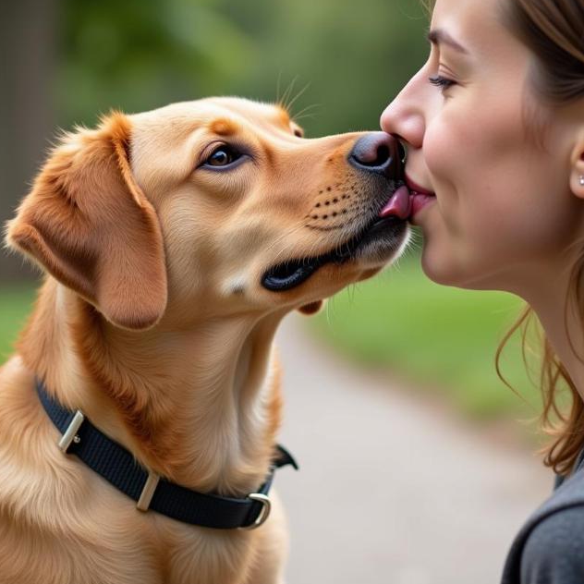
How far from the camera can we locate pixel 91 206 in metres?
3.12

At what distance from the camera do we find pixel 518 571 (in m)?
2.09

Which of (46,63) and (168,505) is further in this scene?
(46,63)

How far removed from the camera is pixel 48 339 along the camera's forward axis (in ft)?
10.1

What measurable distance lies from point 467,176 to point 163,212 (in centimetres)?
116

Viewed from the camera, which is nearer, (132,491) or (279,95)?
(132,491)

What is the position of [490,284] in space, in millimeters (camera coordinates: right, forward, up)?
(503, 2645, 20)

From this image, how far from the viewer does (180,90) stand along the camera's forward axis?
42.5 metres

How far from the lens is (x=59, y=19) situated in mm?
19055

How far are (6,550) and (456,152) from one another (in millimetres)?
1628

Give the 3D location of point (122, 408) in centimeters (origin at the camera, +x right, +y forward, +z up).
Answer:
(-48, 296, -33)

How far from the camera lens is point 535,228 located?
7.74 ft

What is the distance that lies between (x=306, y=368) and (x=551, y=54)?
357 inches

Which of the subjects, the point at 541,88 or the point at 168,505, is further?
the point at 168,505

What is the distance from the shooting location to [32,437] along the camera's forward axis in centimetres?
300

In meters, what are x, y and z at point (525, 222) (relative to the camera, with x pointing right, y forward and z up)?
(0.53, 2.36, 0.16)

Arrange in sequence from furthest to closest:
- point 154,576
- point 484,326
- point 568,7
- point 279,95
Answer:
point 484,326 → point 279,95 → point 154,576 → point 568,7

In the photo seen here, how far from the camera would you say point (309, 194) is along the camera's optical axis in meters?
3.17

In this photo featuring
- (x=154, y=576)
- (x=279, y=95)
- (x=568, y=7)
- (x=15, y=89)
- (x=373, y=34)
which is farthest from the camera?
(x=373, y=34)

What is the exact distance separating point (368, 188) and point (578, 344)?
0.86 metres

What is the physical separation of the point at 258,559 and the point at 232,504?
0.86 feet

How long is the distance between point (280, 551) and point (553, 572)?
4.95ft

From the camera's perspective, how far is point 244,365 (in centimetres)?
330
